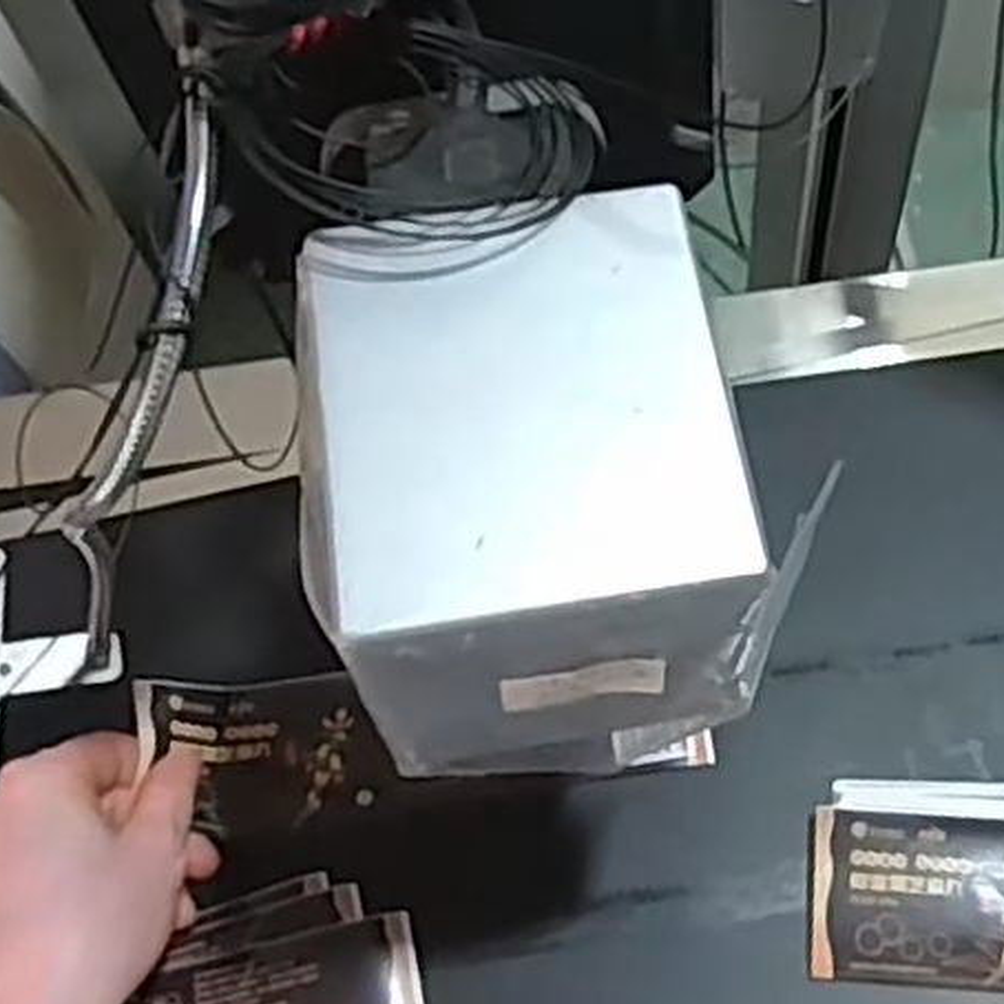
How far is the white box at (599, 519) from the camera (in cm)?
34.0
